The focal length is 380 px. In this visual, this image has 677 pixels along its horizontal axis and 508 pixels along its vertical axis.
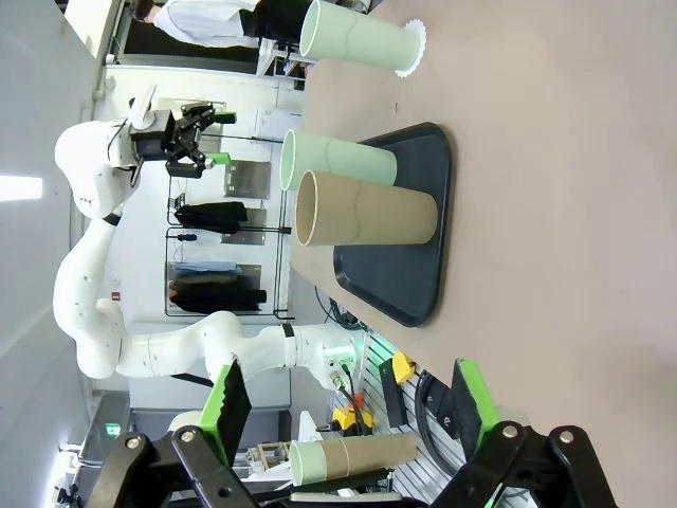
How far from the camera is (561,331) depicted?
28.3 cm

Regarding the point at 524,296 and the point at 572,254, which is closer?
the point at 572,254

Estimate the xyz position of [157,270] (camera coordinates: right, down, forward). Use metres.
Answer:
(-2.058, 0.051, 3.996)

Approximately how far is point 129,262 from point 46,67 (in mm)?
2373

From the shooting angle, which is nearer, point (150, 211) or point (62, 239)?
point (62, 239)

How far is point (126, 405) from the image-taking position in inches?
162.16

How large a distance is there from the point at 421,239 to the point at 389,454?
0.475 m

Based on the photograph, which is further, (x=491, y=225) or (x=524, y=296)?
(x=491, y=225)

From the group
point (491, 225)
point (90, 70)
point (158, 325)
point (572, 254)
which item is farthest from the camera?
point (158, 325)

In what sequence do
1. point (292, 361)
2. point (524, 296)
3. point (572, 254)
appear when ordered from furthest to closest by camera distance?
point (292, 361), point (524, 296), point (572, 254)

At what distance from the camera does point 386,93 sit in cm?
58.0

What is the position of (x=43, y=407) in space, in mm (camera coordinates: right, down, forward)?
(-2607, 1252, 2490)

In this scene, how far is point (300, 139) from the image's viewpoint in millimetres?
484

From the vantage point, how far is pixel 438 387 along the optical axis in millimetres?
655

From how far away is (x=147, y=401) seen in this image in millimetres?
4133

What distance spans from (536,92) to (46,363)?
379.9 cm

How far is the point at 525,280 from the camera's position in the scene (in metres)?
0.324

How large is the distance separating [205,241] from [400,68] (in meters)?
3.911

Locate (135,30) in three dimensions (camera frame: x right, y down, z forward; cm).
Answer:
(-243.6, -281.9, 350.9)

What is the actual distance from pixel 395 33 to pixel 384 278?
1.198 ft

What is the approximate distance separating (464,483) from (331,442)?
66.9 centimetres

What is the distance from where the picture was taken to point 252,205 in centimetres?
421.6

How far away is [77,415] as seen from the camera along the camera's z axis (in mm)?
3392
